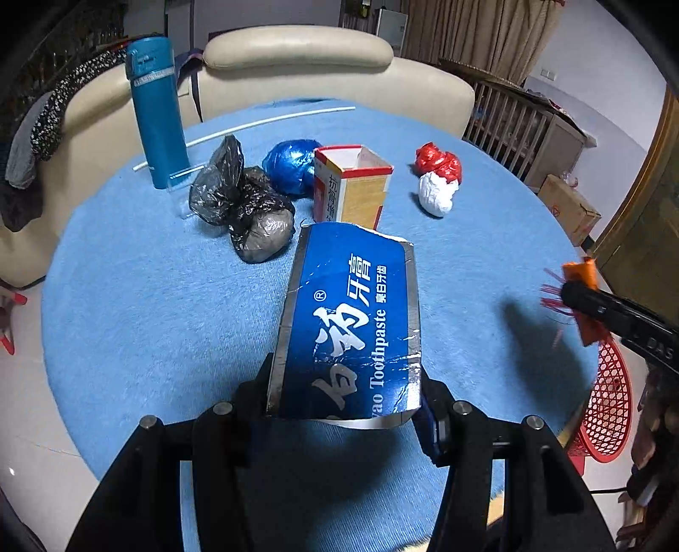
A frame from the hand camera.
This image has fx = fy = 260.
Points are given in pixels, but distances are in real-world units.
Euclidean distance the spot at pixel (364, 317) to the spot at pixel (387, 139):
48.0 cm
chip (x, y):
not in this picture
3D dist the spot at pixel (309, 304) to the spot at pixel (337, 271):
1.9 cm
